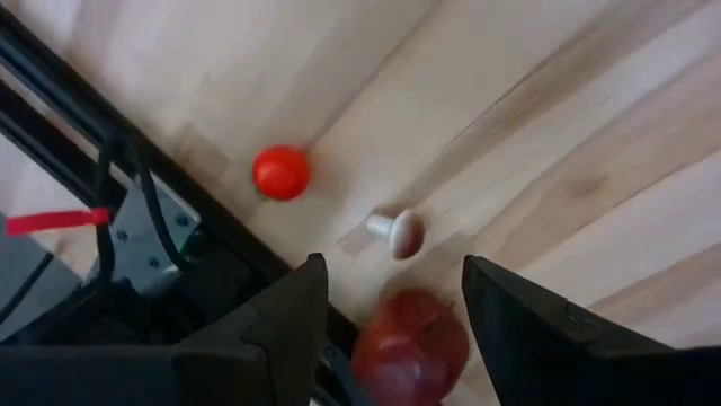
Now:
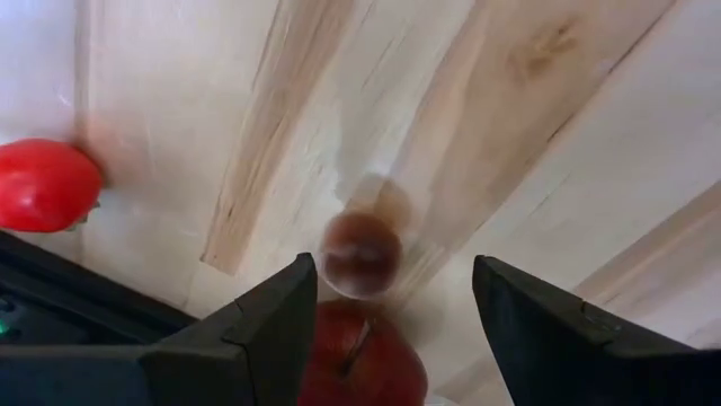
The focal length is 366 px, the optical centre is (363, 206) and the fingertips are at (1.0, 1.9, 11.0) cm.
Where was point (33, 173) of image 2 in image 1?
[286, 166]
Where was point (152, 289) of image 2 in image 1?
[288, 253]
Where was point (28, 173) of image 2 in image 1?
[279, 166]
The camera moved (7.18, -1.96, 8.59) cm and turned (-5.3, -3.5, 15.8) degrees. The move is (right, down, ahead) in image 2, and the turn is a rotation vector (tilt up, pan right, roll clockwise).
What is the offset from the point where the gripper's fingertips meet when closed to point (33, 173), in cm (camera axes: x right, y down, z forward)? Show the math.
In image 1: (286, 166)
Lens distortion: small
Without the rotation = (286, 166) rotated by (5.3, 3.5, -15.8) degrees = (295, 152)
Disparity in x = 295 − 33 = 262 px
Pixels from centre = 295 − 363 = -68 px
Depth = (focal length × move right − pixels from centre × move ahead) / disparity = (366 × 7.18 − (-68) × 8.59) / 262 = (2627.88 − (-584.12)) / 262 = 3212 / 262 = 12.3 cm
Right of the camera ≈ -11.3 cm
Down from the camera ≈ -1.1 cm
Offset = (right, down, depth) − fingertips = (-11.3, -1.1, 12.3) − (1.0, 1.9, 11.0) = (-12.3, -3.0, 1.3) cm
Would closing now pinch that exact spot? no
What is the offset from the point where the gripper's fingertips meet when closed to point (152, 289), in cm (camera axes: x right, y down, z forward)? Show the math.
In image 1: (288, 253)
Lens distortion: small
Without the rotation = (288, 253) rotated by (5.3, 3.5, -15.8) degrees = (322, 234)
Disparity in x = 322 − 152 = 170 px
Pixels from centre = 322 − 363 = -41 px
Depth = (focal length × move right − pixels from centre × move ahead) / disparity = (366 × 7.18 − (-41) × 8.59) / 170 = (2627.88 − (-352.19)) / 170 = 2980.07 / 170 = 17.5 cm
Right of the camera = (x − centre x) × depth / focal length = (152 − 363) × 17.5 / 366 = -10.1 cm
Down from the camera = (y − centre y) × depth / focal length = (289 − 206) × 17.5 / 366 = 4.0 cm
Offset = (right, down, depth) − fingertips = (-10.1, 4.0, 17.5) − (1.0, 1.9, 11.0) = (-11.1, 2.1, 6.5) cm
Would closing now pinch that exact spot? no
